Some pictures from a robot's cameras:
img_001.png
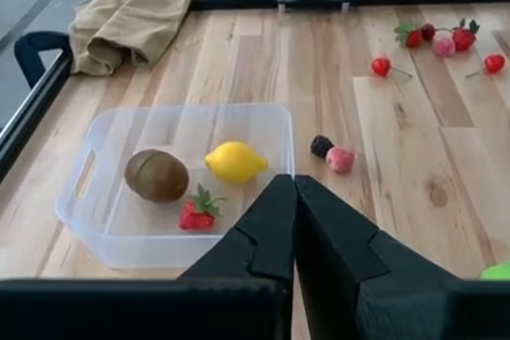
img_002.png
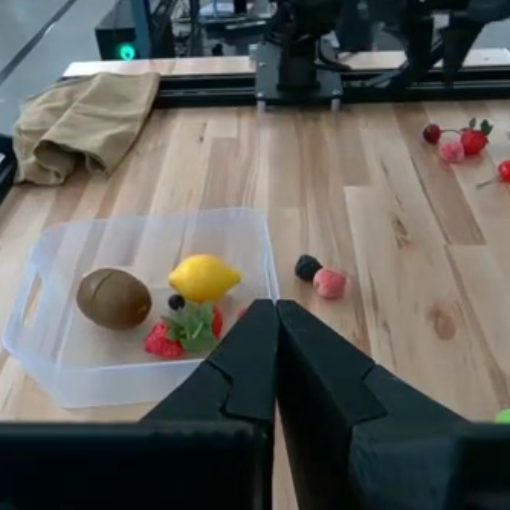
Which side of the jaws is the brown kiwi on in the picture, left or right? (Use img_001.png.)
Left.
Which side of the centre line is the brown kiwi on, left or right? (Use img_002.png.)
Left.
